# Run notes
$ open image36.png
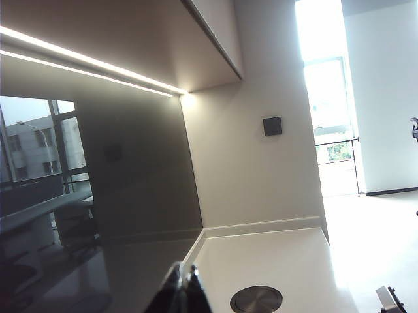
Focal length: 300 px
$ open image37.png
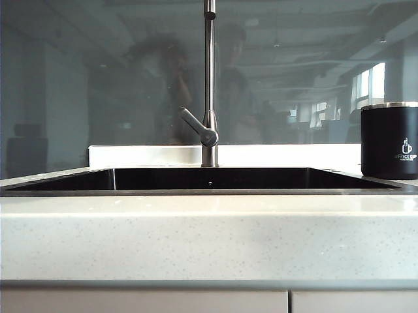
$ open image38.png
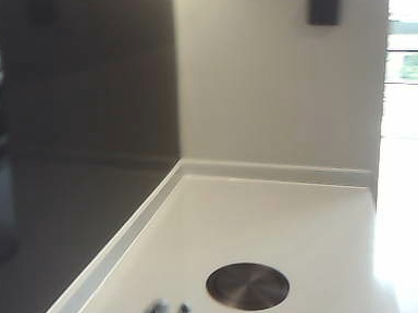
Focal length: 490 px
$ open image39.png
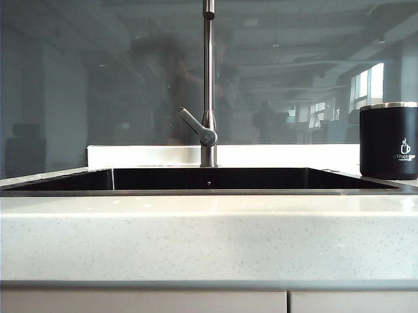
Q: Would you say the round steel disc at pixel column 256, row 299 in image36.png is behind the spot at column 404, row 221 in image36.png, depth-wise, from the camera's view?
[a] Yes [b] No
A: b
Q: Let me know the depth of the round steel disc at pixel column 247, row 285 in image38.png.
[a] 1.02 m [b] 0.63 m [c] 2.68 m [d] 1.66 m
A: a
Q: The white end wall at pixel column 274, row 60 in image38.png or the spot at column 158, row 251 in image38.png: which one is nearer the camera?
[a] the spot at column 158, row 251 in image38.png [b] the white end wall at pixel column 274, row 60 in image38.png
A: a
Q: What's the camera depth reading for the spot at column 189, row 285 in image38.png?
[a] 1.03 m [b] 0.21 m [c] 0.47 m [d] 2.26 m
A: a
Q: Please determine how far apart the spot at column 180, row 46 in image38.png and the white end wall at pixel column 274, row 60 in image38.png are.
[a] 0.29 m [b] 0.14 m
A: a
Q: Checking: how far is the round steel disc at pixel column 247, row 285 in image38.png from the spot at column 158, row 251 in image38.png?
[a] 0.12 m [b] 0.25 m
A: b
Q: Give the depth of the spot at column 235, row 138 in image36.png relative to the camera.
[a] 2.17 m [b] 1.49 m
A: b
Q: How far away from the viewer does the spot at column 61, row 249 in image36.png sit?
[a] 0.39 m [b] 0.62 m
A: b
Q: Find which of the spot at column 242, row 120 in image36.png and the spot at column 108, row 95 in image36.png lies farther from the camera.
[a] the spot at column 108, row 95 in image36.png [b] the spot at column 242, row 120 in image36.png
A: b
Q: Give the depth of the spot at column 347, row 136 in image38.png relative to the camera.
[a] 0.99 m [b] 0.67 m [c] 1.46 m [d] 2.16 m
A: c
